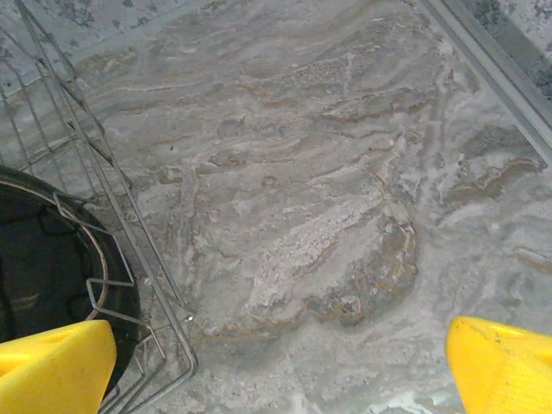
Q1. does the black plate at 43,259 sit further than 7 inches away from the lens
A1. yes

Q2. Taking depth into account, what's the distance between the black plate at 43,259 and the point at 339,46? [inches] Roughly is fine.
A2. 14

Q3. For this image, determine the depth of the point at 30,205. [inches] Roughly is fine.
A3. 10

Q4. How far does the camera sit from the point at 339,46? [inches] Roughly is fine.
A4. 15

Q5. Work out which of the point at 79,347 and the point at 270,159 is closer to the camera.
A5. point at 79,347

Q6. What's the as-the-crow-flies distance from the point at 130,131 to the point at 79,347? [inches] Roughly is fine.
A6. 13

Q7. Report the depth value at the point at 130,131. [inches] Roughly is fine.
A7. 15

